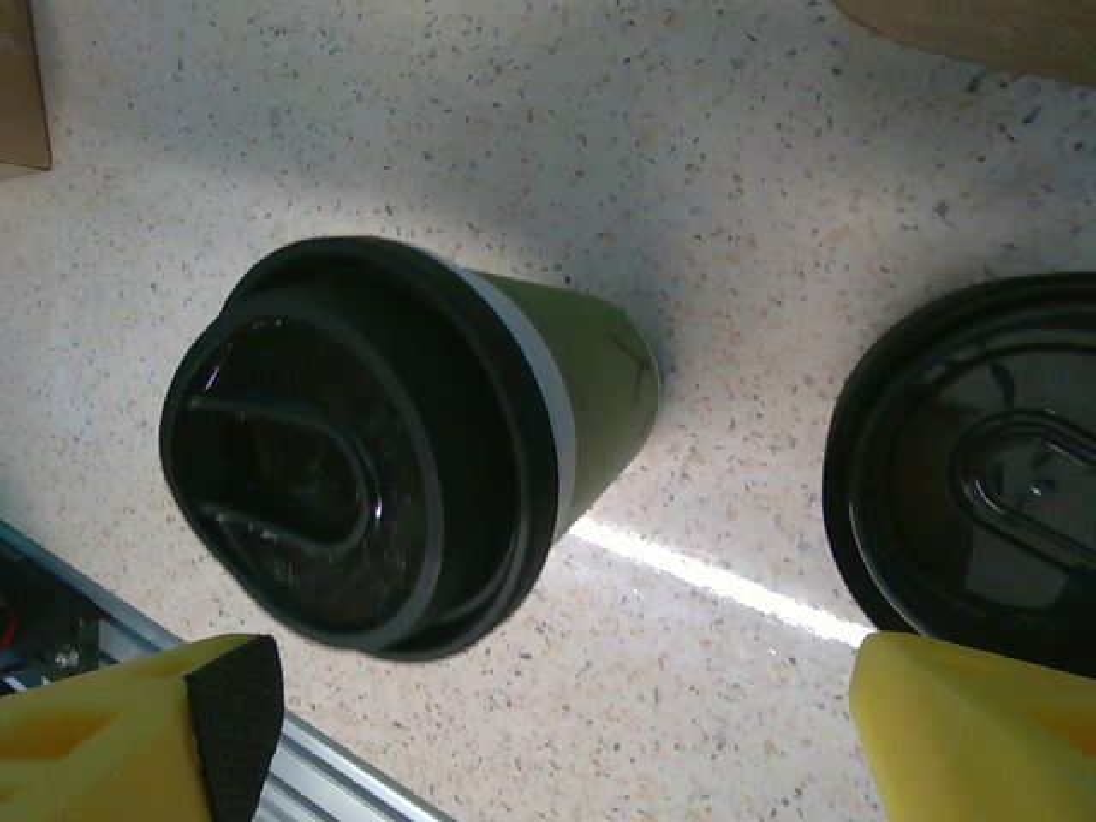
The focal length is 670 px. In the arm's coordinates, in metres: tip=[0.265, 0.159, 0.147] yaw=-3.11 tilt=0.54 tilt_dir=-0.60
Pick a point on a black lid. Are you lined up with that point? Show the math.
Black lid: at (345, 463)
Going straight down, the gripper lands at: (746, 465)
Offset right in the picture ≈ -0.048 m
Offset up in the picture ≈ 0.022 m
Picture right, in the arm's axes = (cos(yaw), sin(yaw)) = (cos(-3.11), sin(-3.11)) = (-1.000, -0.032)
Picture up, in the arm's axes = (-sin(yaw), cos(yaw)) = (0.032, -1.000)
Move = offset right * picture right + offset up * picture up = -0.048 * (-1.000, -0.032) + 0.022 * (0.032, -1.000) = (0.049, -0.020) m
New position = tip + move = (0.265, 0.159) + (0.049, -0.020) = (0.314, 0.139) m
Length of the move = sqrt(0.049^2 + (-0.020)^2) = 0.053 m
Lined up (within 0.02 m)? 0.053 >= 0.02, so no
